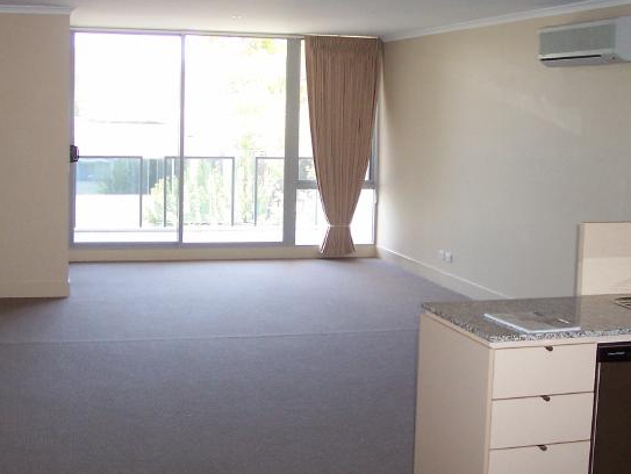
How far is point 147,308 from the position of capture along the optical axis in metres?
7.21

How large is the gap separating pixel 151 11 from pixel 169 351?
127 inches

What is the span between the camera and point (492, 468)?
299cm

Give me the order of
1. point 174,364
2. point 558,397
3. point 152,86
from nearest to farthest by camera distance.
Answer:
point 558,397 → point 174,364 → point 152,86

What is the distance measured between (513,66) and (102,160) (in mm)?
4363

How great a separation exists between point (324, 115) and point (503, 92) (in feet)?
8.85

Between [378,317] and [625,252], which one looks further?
[378,317]

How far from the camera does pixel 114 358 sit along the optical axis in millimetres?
5732

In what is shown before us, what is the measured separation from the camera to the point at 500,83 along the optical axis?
24.5 feet

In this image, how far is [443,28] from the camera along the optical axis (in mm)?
8385

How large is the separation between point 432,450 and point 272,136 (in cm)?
682

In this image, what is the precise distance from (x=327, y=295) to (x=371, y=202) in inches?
99.6

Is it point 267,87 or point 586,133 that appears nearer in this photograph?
point 586,133

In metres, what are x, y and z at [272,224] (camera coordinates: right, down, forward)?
(-0.47, -0.13, 9.98)

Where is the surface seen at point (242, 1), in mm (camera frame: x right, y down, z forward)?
(-561, -1802, 6919)

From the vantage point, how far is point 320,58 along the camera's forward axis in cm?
962

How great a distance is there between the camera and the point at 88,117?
9.32 metres

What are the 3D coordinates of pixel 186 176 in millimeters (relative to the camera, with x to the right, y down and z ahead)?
(-1372, -649, 9646)

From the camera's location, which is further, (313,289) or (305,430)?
(313,289)

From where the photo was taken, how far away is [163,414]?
4695mm

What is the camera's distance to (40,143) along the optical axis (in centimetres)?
744

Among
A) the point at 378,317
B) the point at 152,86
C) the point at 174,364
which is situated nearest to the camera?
the point at 174,364

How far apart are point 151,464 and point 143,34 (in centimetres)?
624
